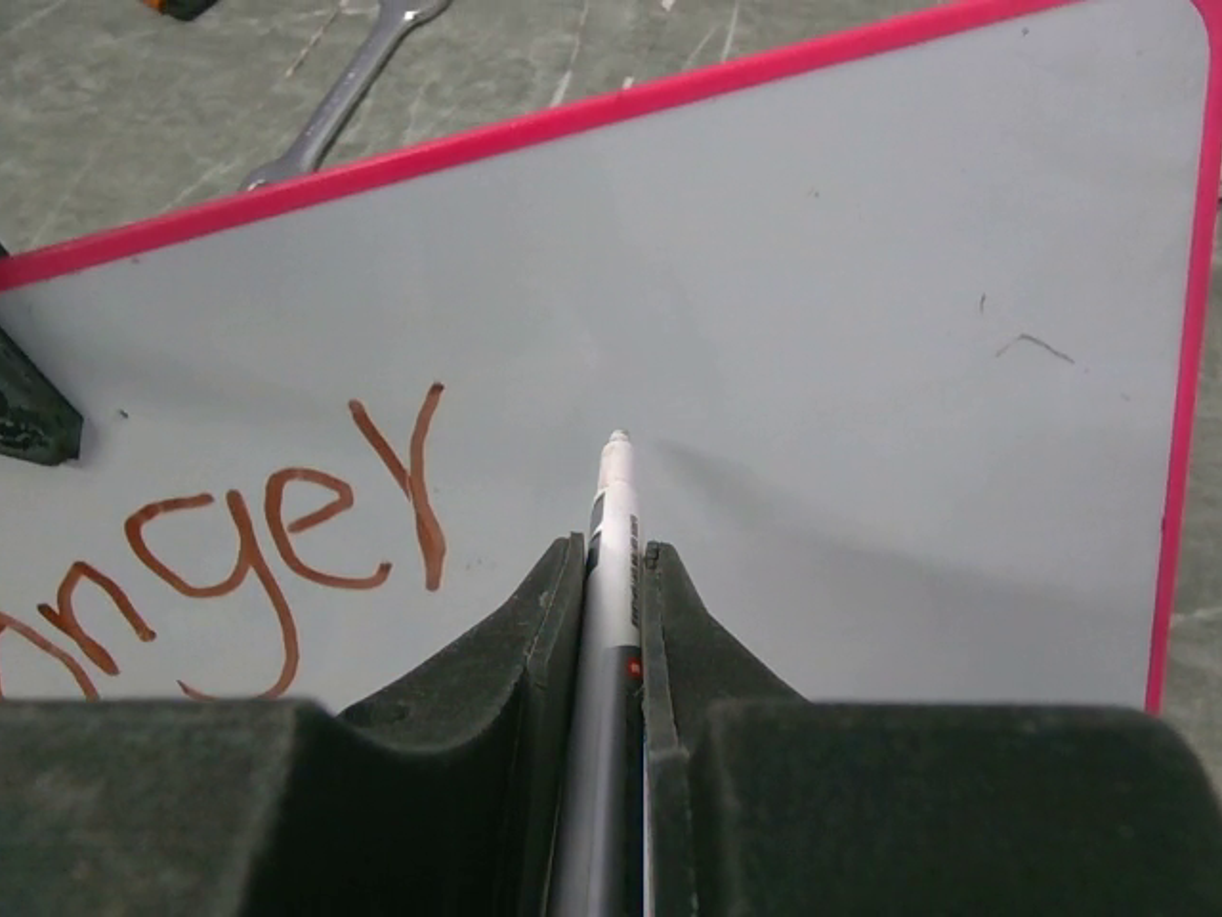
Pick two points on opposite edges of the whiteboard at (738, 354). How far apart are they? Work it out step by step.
Real span: about 28.2 cm
Opposite edges: (34, 360), (1192, 351)
Apparent span = sqrt((1192 - 34)^2 + (360 - 351)^2) = 1158 px
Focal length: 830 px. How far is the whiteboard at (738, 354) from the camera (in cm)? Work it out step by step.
Depth = focal length * real span / apparent span = 830 * 28.2 / 1158 = 20.2 cm
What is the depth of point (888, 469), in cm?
22.2
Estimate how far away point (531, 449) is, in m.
0.206
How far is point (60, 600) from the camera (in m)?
0.204
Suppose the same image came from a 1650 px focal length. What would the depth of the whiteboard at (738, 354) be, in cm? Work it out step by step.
Depth = focal length * real span / apparent span = 1650 * 28.2 / 1158 = 40.2 cm
